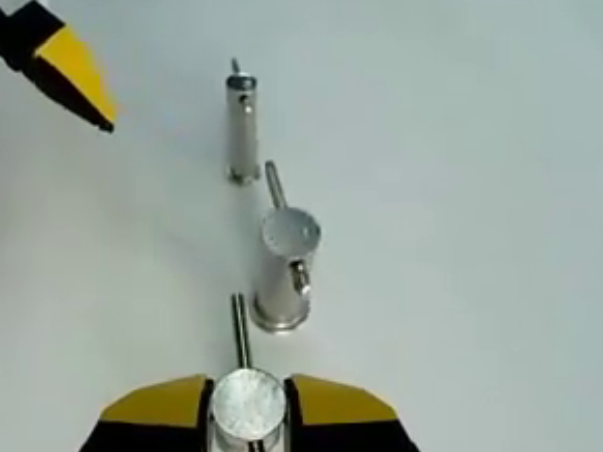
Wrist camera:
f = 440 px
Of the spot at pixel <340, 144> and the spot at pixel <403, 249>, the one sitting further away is the spot at pixel <340, 144>.
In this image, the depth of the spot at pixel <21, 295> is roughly 180 millimetres.
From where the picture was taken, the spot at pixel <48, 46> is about 145 millimetres away.
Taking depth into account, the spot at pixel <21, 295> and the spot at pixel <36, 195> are 62 millimetres apart.
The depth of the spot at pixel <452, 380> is 184 millimetres.
